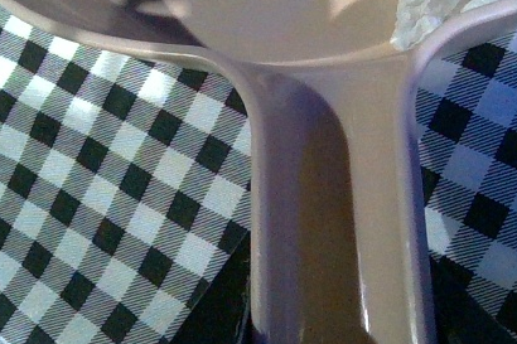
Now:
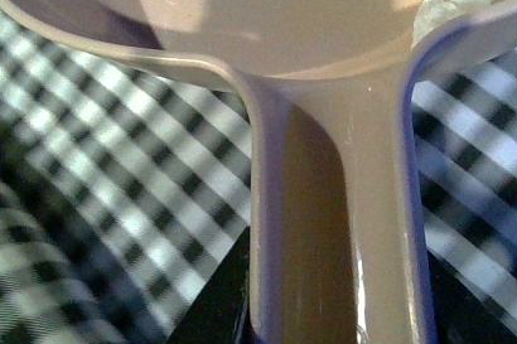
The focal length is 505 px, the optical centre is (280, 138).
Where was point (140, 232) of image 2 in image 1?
out of view
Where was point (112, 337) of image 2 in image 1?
out of view
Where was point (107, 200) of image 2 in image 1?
out of view
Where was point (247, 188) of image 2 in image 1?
[39, 143]
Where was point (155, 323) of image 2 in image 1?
out of view
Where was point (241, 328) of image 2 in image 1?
on the gripper
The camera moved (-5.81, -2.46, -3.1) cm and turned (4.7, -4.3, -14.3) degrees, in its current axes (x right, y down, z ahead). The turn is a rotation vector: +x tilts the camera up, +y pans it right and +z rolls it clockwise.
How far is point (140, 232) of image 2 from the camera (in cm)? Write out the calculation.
In image 1: out of view, so can't triangulate
Estimated depth ≈ 22.3 cm
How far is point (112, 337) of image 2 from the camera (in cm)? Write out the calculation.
In image 1: out of view, so can't triangulate
Estimated depth ≈ 18.1 cm
